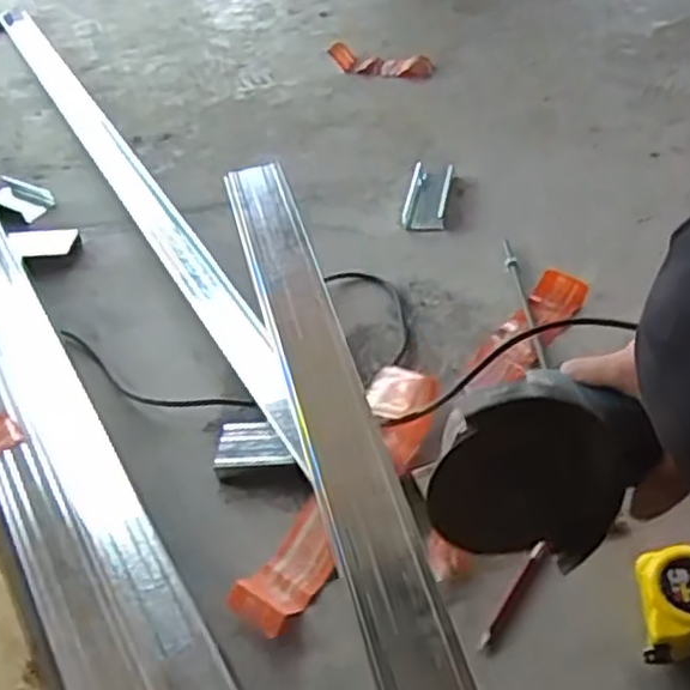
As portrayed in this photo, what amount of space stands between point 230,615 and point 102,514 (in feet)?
0.471

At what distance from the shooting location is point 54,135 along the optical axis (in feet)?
3.956

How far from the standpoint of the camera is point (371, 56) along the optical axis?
49.40 inches

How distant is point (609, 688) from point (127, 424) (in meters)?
0.471

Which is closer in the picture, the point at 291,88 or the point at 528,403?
the point at 528,403

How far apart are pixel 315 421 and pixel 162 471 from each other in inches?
6.02

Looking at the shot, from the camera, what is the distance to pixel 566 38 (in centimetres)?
121.0

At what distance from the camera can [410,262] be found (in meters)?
0.879

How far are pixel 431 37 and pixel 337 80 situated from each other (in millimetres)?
191

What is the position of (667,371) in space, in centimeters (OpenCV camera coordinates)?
(11.0, 0.9, 25.9)

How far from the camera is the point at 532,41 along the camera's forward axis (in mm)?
1203

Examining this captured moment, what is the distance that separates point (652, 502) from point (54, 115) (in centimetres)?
114.7

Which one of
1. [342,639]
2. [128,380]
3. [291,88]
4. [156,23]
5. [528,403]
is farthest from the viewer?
[156,23]

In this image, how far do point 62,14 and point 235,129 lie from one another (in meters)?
0.634

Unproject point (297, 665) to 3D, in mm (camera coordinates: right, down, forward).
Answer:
(-31, 227, 596)

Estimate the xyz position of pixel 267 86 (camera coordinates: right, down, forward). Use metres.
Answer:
(-0.120, -0.407, 1.223)

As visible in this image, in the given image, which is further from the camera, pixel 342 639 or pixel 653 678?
pixel 342 639

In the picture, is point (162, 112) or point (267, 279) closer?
point (267, 279)

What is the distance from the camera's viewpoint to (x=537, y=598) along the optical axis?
589 mm

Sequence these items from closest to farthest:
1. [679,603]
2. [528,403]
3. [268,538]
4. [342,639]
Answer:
[528,403] < [679,603] < [342,639] < [268,538]

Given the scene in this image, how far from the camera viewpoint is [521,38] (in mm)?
1212

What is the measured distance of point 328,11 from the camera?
141.6cm

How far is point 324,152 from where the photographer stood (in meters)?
1.076
